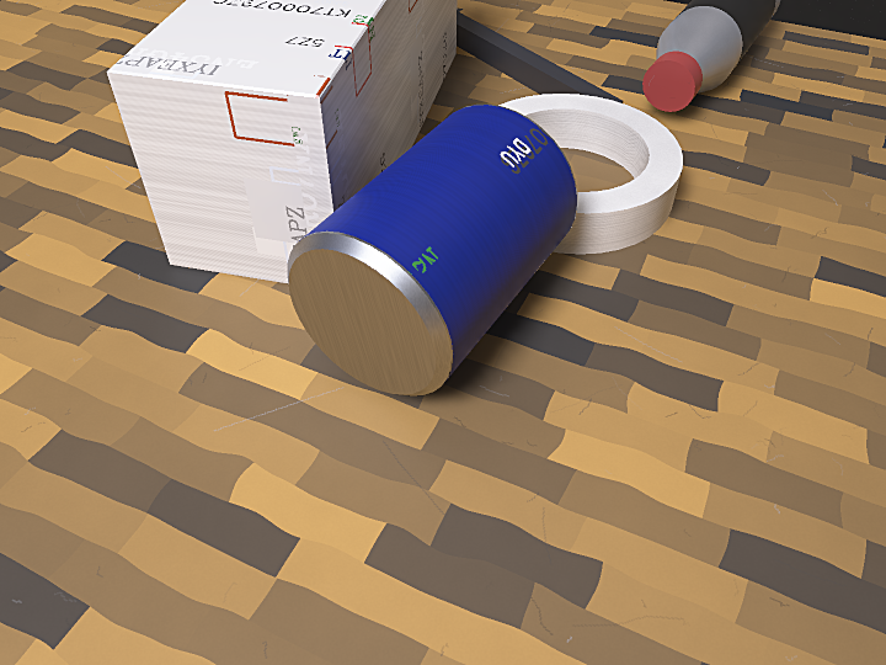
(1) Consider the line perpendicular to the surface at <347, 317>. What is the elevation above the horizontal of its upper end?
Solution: approximately 0 deg
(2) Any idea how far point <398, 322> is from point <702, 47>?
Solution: approximately 281 mm
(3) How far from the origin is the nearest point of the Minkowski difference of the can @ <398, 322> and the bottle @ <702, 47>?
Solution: approximately 145 mm
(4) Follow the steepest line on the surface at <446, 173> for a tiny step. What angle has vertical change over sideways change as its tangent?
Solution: approximately 5 deg
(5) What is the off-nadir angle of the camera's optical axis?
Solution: approximately 44 deg
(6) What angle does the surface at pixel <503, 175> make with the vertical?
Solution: approximately 58 deg
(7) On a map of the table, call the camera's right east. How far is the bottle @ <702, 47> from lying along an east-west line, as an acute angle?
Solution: approximately 58 deg
